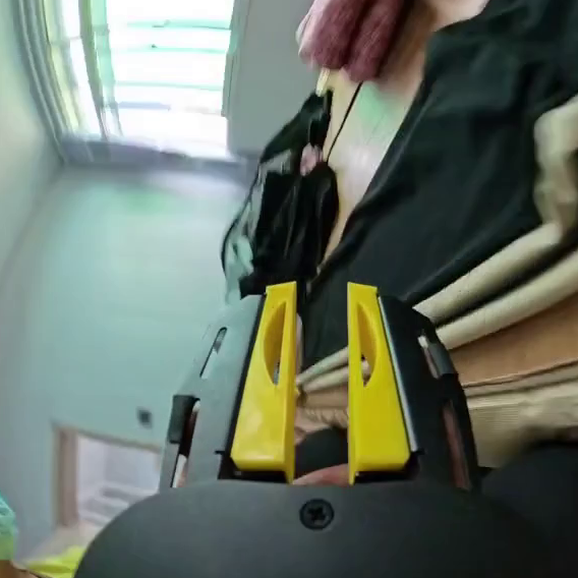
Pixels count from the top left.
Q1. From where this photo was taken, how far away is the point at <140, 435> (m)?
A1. 2.24 m

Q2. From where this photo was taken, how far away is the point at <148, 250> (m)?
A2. 2.92 m

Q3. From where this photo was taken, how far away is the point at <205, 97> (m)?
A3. 2.75 m

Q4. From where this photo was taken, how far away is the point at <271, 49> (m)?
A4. 2.07 m

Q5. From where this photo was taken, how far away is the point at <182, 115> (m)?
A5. 2.92 m

